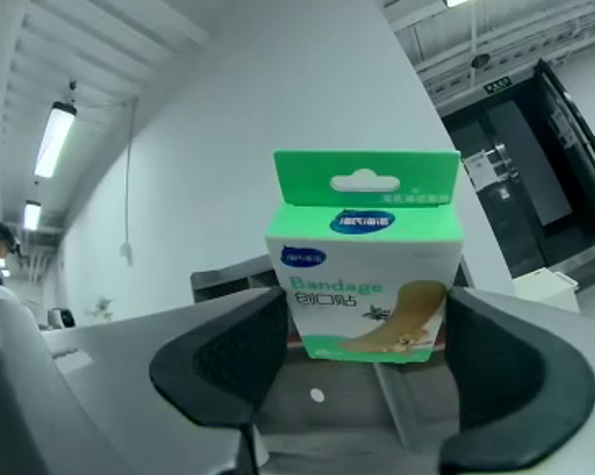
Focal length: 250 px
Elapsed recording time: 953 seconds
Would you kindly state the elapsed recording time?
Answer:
The elapsed recording time is 953 seconds.
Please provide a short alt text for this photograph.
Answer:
A black gripper holds a green and white box of bandages in a white-walled indoor space.
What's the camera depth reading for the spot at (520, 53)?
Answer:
Somewhere near 5.0 feet.
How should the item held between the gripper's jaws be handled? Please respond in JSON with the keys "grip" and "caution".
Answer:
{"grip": "Hold it gently by its two opposite sides.", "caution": "Avoid squeezing hard, as the thin packaging could be crushed."}
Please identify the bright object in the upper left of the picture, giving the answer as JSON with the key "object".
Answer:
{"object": "ceiling light"}
